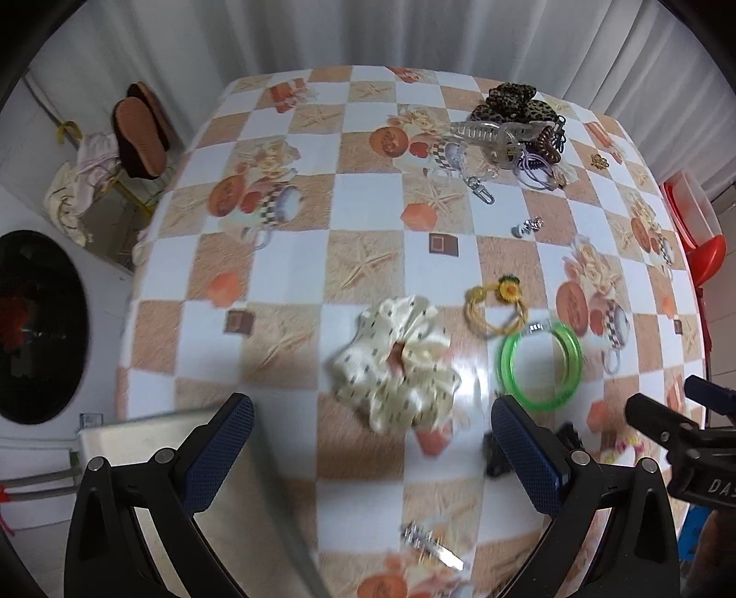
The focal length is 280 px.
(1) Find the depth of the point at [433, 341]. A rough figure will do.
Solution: roughly 0.18 m
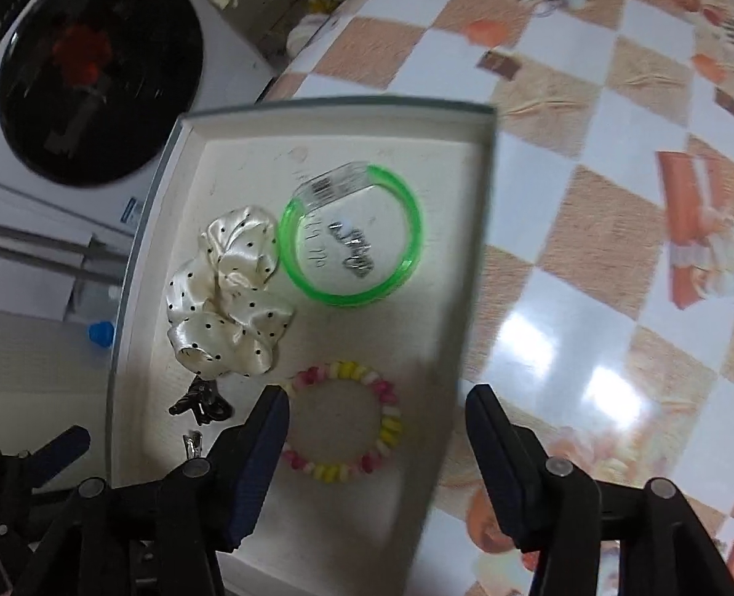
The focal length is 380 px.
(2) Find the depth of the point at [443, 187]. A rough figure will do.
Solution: roughly 0.19 m
